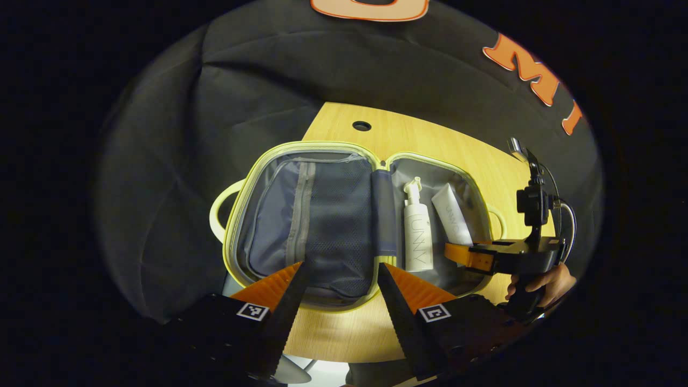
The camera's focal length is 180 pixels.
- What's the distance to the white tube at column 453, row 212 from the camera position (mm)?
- about 277 mm
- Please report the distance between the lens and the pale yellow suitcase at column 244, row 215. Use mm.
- about 244 mm
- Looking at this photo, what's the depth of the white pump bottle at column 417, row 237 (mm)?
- about 263 mm
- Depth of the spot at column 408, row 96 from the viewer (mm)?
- about 434 mm
